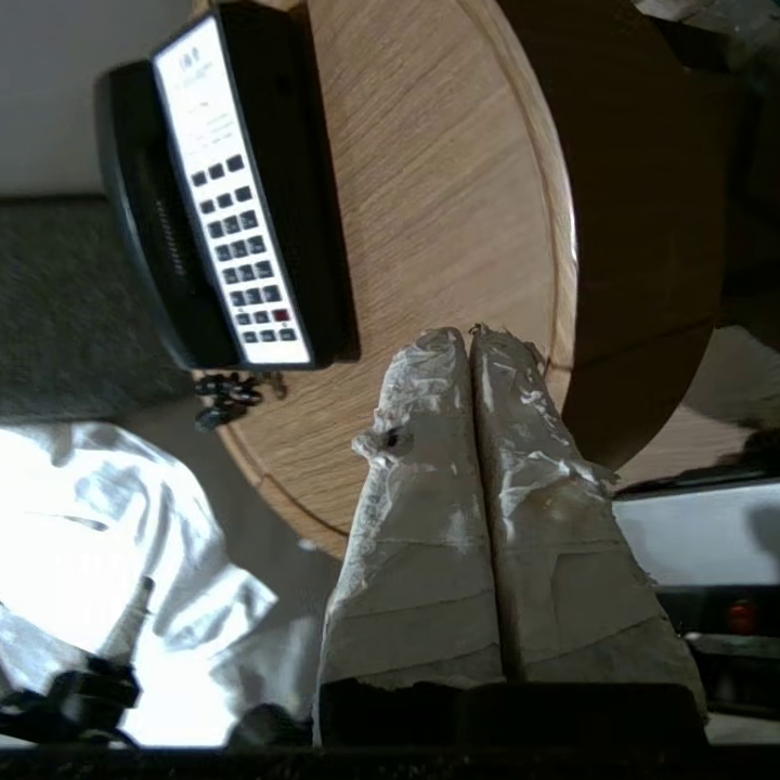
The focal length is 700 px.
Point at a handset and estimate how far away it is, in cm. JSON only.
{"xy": [143, 218], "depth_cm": 45.0}
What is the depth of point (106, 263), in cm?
83.7
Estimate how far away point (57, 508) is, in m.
0.821
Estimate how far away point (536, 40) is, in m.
0.303
